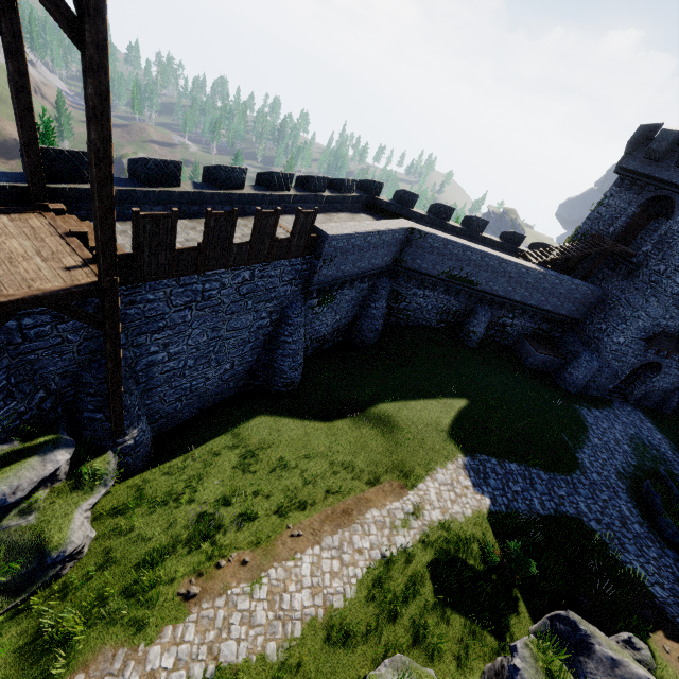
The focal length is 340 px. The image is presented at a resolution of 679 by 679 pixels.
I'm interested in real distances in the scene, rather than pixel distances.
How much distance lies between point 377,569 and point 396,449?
599cm

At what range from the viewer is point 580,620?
10.4 meters

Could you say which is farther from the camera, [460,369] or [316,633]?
[460,369]

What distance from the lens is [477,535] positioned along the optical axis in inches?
528

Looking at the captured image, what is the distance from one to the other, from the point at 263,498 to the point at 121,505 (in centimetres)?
466

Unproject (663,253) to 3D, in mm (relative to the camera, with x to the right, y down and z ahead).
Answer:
(21376, -5703, 22391)

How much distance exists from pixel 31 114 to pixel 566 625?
66.8 feet

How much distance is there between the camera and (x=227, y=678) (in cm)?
812

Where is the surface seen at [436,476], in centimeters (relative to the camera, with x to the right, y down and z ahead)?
(433, 613, 1514)

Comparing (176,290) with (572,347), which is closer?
(176,290)

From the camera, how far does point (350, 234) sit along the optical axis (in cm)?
1605

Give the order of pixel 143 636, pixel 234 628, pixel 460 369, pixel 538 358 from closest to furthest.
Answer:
1. pixel 143 636
2. pixel 234 628
3. pixel 460 369
4. pixel 538 358

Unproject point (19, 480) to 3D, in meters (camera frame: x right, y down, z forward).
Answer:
(-7.93, 3.48, 8.41)

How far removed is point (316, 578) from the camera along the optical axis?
10.4 meters

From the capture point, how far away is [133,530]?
10586 millimetres

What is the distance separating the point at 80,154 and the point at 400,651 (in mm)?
17290

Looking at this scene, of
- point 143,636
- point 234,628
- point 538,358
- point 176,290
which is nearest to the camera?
point 143,636

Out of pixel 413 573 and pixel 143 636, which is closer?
pixel 143 636

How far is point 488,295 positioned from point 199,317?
2000 centimetres

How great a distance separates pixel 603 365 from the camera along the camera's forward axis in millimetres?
25391

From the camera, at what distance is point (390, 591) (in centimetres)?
1065

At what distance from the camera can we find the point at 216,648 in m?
8.45

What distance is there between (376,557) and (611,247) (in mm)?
25762
